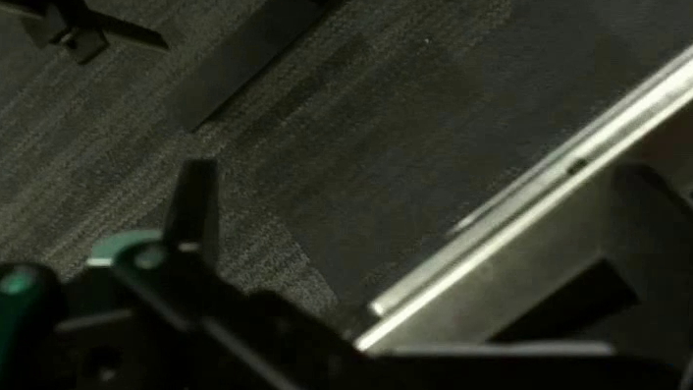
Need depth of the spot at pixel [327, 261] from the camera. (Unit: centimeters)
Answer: Its depth is about 108.9 centimeters.
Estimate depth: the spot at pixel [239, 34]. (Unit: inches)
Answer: About 41.1 inches from the camera.
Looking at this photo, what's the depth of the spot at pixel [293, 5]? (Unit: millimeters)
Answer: Roughly 1019 millimeters.
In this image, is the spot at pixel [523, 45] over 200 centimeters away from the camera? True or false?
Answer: false
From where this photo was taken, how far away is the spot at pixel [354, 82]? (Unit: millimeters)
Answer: Approximately 1060 millimeters.
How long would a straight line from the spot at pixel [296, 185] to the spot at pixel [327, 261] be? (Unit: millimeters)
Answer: They're about 124 millimeters apart.
